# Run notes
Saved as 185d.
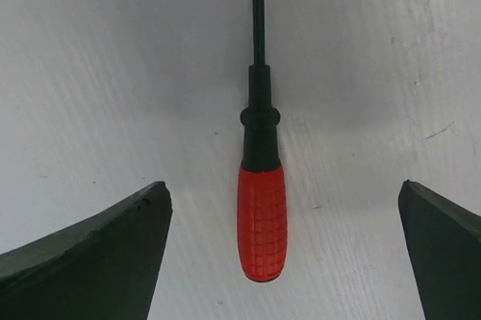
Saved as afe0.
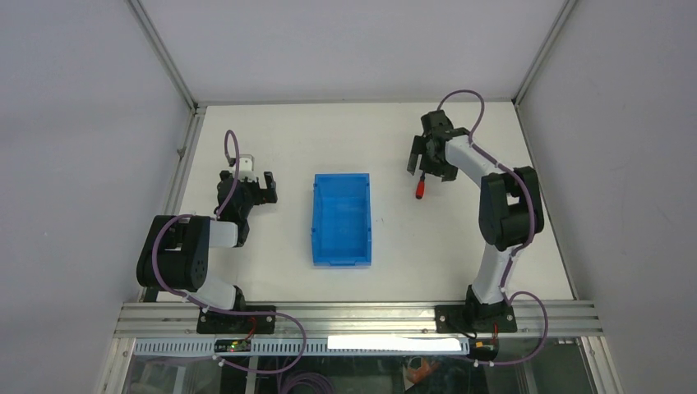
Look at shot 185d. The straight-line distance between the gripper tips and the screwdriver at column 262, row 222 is 3.9 cm.
